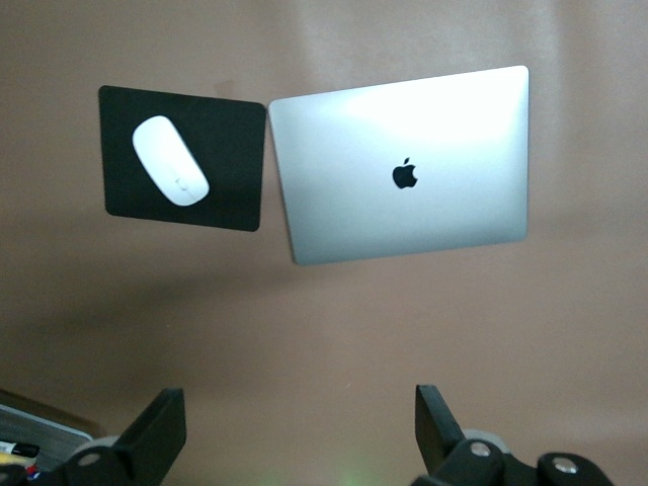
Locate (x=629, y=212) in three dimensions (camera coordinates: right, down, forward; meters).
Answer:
(0.382, -0.045, 0.492)

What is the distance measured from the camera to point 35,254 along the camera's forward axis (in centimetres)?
54.1

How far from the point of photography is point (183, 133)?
0.48 meters

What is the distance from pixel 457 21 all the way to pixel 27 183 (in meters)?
0.57

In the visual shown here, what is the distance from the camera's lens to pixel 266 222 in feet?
1.69

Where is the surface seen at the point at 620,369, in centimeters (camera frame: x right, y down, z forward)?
(42.2, 17.5, 56.0)

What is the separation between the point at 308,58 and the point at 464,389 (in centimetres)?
50.2

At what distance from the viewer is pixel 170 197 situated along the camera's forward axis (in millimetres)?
492

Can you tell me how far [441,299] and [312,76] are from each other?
33.3 cm

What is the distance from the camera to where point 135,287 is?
550 millimetres

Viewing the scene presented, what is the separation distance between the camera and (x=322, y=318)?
55.4 cm

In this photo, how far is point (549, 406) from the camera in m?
0.58

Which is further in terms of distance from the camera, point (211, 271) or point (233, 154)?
point (211, 271)

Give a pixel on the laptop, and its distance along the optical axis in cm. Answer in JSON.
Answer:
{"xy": [403, 167], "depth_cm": 48.2}

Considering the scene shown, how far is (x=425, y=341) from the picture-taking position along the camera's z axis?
1.832ft

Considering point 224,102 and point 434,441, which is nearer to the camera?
point 434,441

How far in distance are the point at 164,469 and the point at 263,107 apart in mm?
419
